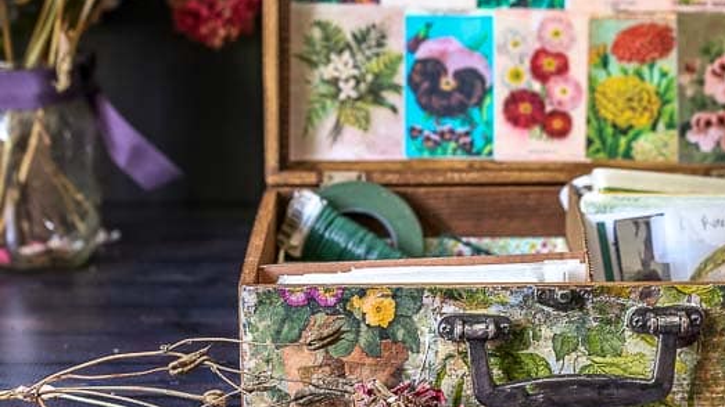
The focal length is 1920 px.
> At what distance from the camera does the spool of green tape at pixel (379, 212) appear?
116.1 centimeters.
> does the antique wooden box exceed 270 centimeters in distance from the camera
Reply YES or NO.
NO.
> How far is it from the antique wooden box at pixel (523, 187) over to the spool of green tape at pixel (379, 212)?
9.3 centimeters.
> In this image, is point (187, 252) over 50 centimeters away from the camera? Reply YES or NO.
YES.
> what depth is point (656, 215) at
111.1 centimeters.
